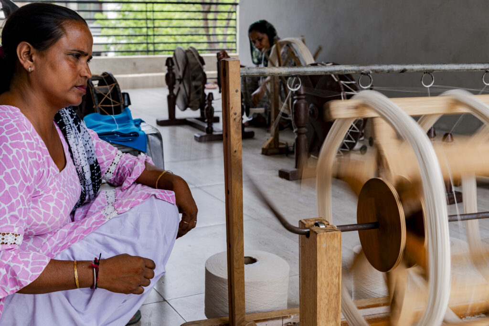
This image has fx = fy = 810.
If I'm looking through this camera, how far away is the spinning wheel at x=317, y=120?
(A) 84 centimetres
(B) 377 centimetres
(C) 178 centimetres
B
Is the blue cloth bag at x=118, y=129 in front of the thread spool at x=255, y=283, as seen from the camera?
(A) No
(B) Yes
A
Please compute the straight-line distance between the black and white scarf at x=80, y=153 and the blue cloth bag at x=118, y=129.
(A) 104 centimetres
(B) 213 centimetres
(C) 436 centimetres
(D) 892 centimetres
A
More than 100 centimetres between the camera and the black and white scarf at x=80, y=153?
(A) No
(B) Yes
B
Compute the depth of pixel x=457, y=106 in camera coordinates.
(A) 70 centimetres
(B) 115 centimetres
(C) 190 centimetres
C
